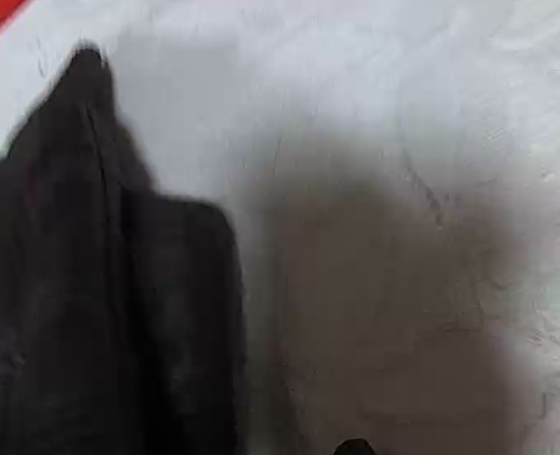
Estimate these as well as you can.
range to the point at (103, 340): 126 millimeters
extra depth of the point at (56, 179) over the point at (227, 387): 25 millimeters
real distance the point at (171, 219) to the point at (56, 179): 46 millimeters
